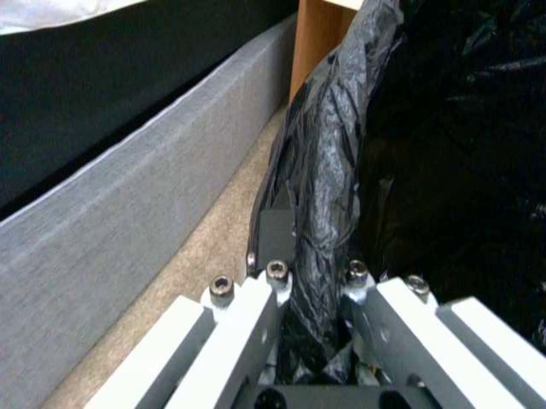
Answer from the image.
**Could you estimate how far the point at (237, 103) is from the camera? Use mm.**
Depth: 563 millimeters.

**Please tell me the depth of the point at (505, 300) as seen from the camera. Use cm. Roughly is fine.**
About 22 centimeters.

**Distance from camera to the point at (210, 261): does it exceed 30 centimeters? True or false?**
true

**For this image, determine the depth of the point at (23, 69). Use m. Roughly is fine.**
Roughly 0.26 meters from the viewpoint.

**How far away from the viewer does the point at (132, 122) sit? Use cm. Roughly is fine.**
39 centimeters from the camera.

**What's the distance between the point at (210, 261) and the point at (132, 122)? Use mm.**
It's about 219 millimeters.

